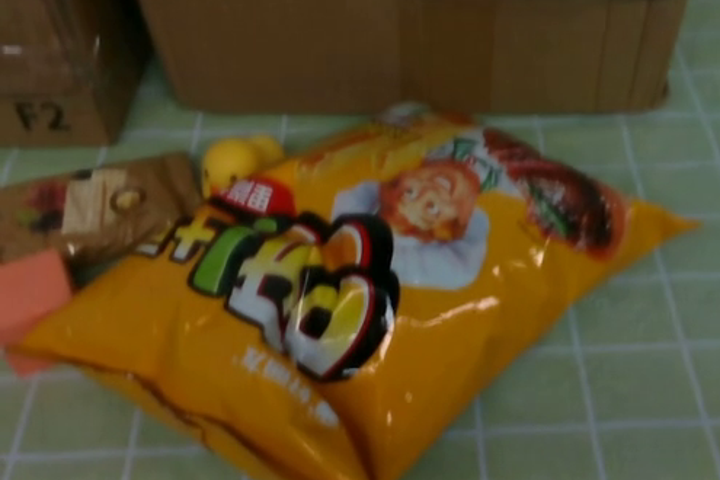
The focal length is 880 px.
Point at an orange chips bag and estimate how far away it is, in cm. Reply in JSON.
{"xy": [317, 322], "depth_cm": 33.1}
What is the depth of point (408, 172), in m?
0.373
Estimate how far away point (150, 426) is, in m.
0.375
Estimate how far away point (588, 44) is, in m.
0.476
